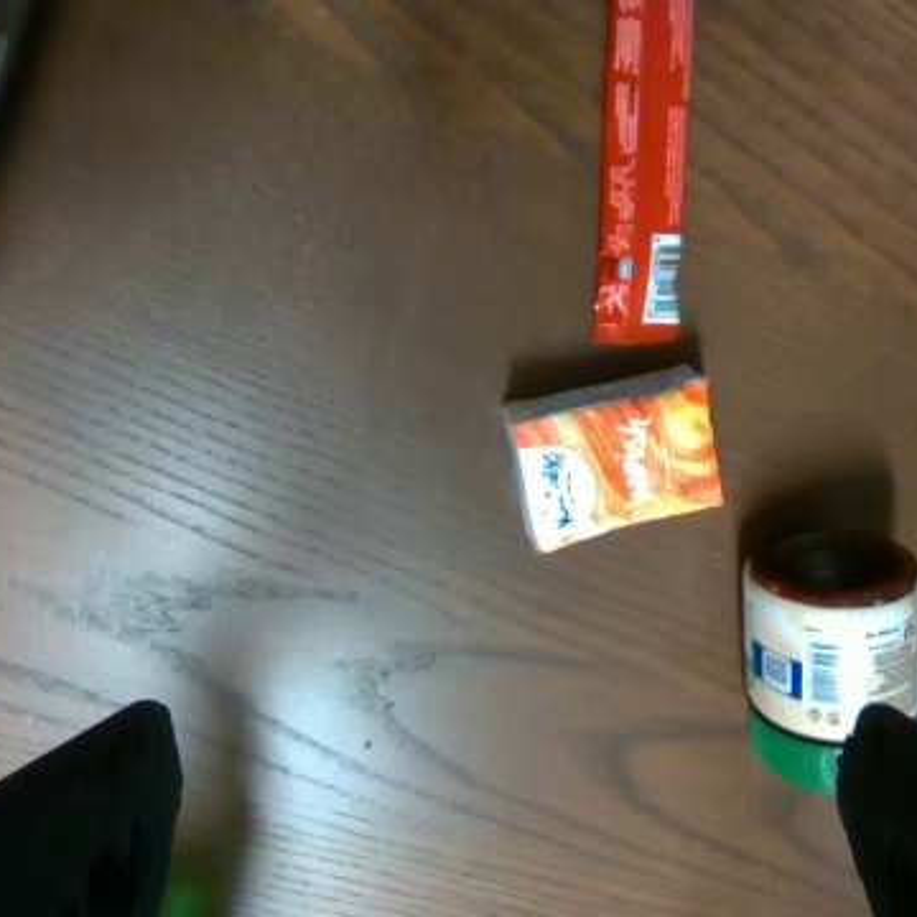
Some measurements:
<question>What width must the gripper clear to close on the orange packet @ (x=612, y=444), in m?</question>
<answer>About 0.070 m</answer>
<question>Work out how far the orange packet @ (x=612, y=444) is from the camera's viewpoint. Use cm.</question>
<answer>About 29.3 cm</answer>
